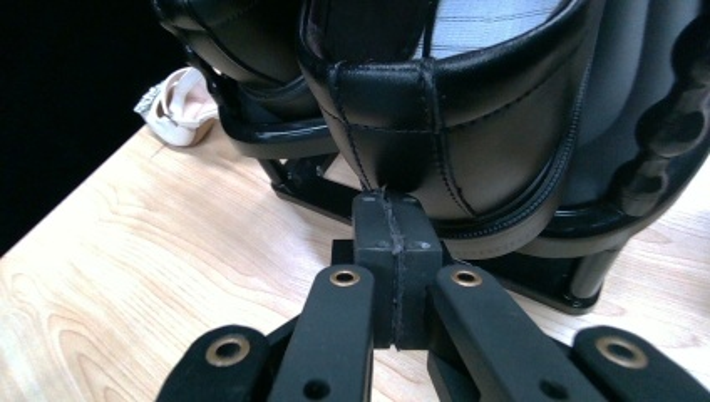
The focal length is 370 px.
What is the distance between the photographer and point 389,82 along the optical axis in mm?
94

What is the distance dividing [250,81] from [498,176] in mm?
139

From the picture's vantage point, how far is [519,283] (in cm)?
22.9

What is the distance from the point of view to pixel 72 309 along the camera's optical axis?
0.34 m

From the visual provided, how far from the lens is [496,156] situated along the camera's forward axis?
0.363ft

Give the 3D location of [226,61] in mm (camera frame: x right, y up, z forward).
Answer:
(-62, 68, 178)

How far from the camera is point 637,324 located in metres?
0.21

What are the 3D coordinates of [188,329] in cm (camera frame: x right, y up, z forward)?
(-13.3, -10.3, 29.1)

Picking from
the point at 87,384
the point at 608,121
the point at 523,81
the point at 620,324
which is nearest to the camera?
the point at 523,81

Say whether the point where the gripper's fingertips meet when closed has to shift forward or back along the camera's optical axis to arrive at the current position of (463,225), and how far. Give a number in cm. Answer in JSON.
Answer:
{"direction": "forward", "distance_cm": 1.8}

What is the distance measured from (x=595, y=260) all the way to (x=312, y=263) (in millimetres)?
193

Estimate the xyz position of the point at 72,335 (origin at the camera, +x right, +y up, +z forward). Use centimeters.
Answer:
(-24.9, -12.0, 32.0)

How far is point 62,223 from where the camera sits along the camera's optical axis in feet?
1.37

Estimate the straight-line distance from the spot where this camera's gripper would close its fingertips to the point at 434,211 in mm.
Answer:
20

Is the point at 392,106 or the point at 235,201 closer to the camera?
the point at 392,106

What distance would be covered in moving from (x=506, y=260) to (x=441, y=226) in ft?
0.41

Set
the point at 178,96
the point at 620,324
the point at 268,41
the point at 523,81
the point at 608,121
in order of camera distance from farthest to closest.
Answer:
the point at 178,96 → the point at 620,324 → the point at 268,41 → the point at 608,121 → the point at 523,81

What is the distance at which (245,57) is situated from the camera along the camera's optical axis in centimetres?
17.6

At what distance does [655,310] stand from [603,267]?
0.221ft

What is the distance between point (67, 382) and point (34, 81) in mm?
832

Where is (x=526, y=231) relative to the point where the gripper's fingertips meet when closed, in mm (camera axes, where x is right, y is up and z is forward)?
(58, -6, 28)

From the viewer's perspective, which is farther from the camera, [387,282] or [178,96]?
[178,96]

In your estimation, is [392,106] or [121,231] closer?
[392,106]

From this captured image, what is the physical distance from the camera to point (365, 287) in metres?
0.07

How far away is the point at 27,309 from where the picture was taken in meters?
0.35

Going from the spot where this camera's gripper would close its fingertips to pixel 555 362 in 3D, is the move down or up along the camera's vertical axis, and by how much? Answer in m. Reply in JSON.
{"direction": "down", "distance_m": 0.017}
